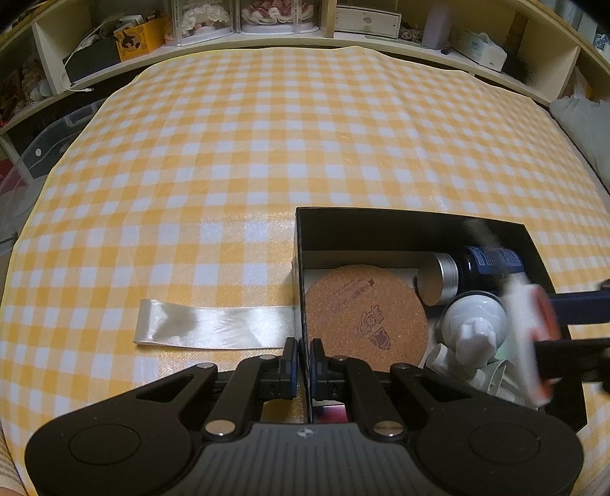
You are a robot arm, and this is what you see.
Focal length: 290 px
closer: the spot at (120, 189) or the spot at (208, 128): The spot at (120, 189)
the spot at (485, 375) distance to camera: 16.9 centimetres
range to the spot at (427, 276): 20.2 centimetres
